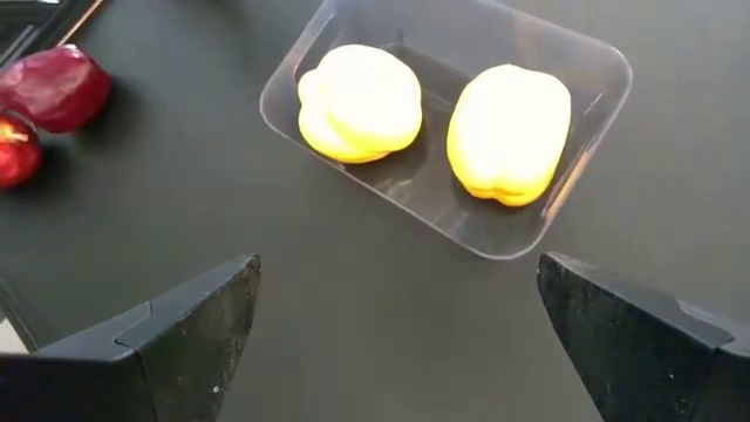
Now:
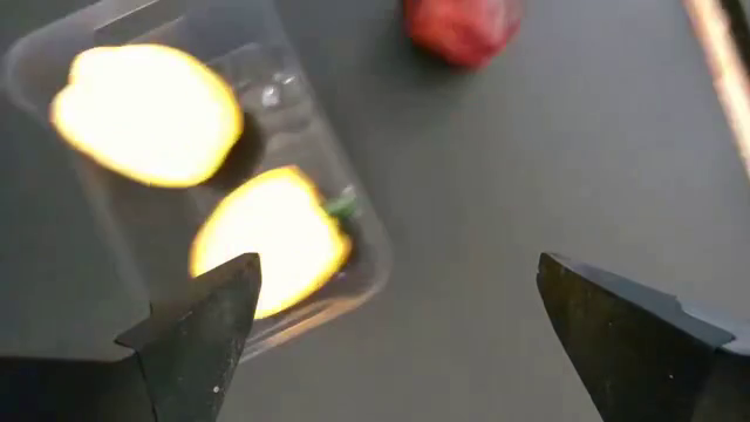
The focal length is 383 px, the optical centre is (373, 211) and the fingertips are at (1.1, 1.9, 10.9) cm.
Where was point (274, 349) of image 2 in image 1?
[557, 218]
